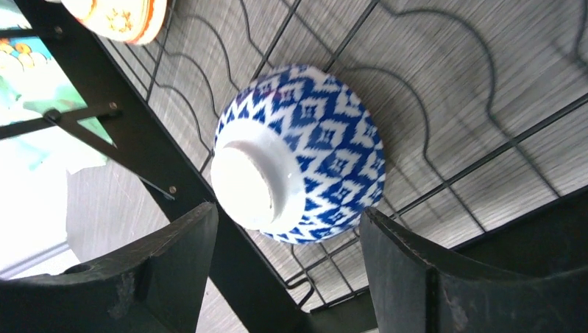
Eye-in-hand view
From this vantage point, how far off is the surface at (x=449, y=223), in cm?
17.6cm.

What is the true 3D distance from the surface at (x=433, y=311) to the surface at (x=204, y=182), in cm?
24.6cm.

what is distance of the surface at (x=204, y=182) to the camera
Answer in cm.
28.9cm.

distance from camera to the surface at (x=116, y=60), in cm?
31.1cm.

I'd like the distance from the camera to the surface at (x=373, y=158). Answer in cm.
16.5cm.

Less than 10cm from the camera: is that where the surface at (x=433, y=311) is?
Yes.

